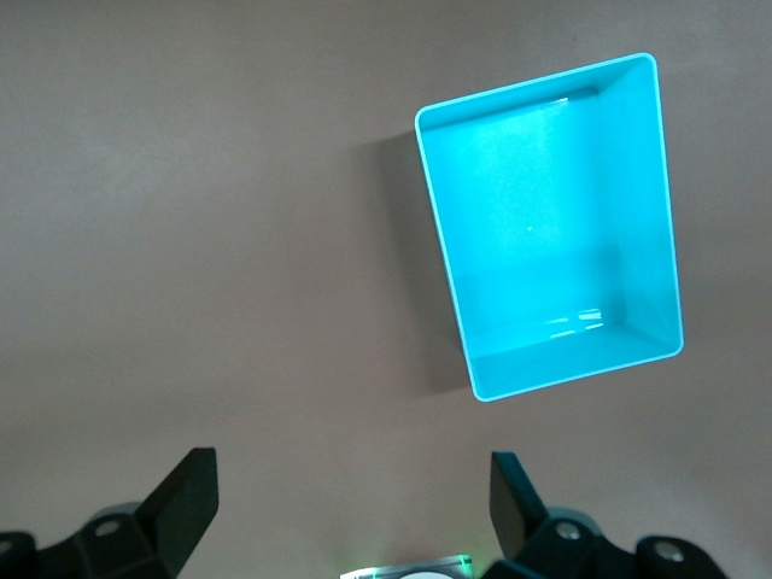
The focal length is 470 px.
For the turquoise bin, the width is 25.1cm.
The camera sees the turquoise bin at a depth of 58.0cm.
